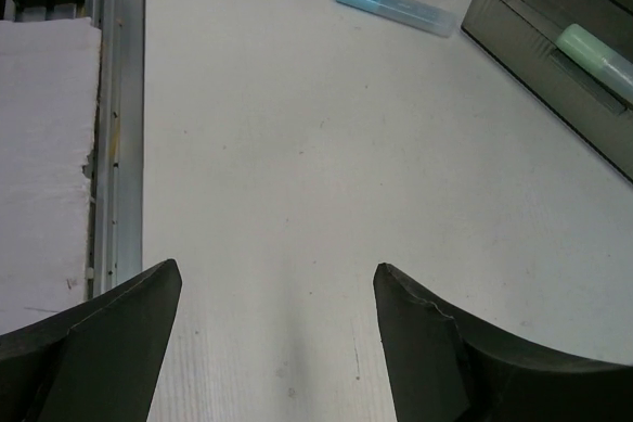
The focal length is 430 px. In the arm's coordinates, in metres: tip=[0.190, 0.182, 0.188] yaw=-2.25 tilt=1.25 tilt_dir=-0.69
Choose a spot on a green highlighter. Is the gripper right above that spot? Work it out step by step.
Green highlighter: at (593, 56)
Going straight down, the gripper lands at: (282, 333)
Error right in the image ≈ 0.269 m
Error up in the image ≈ 0.233 m
Image right, in the arm's axes = (cos(yaw), sin(yaw)) = (cos(-2.25), sin(-2.25)) = (-0.628, -0.778)
Image up, in the arm's axes = (-sin(yaw), cos(yaw)) = (0.778, -0.628)
Move = error right · image right + error up · image up = 0.269 · (-0.628, -0.778) + 0.233 · (0.778, -0.628) = (0.012, -0.356) m
New position = tip + move = (0.190, 0.182) + (0.012, -0.356) = (0.202, -0.174) m
Length of the move = √(0.012² + (-0.356)²) = 0.356 m
Lined up (within 0.02 m)? 0.356 ≥ 0.02, so no
